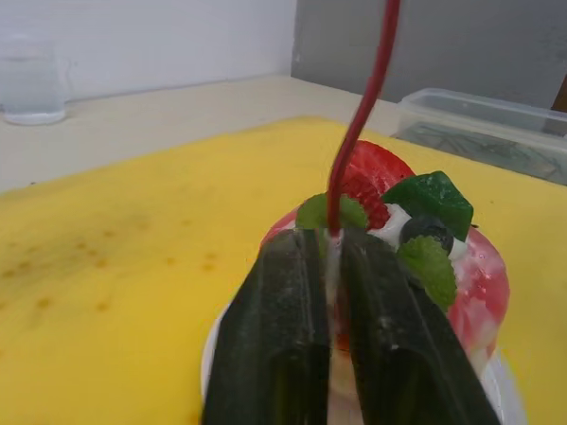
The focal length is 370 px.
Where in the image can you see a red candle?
[364, 109]

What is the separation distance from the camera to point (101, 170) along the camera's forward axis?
31.7 cm

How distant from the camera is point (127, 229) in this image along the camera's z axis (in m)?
0.242

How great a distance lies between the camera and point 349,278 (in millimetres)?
78

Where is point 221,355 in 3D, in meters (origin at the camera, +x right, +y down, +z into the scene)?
(-0.010, 0.023, 0.061)

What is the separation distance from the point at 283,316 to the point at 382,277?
0.021 m

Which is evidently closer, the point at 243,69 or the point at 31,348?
the point at 31,348

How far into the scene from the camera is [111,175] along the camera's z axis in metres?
0.310

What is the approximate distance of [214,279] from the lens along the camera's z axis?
0.205 m

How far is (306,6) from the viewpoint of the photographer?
0.803 meters

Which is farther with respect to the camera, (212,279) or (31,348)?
(212,279)

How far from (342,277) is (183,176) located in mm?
257

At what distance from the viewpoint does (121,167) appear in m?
0.325

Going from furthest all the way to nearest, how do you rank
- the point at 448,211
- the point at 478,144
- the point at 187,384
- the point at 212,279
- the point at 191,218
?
the point at 478,144
the point at 191,218
the point at 212,279
the point at 187,384
the point at 448,211

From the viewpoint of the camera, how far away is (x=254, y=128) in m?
0.450

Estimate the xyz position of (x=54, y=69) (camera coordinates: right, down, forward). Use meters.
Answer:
(-0.263, -0.164, 0.426)

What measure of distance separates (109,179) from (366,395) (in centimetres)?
28.9

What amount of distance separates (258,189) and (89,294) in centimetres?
15.2
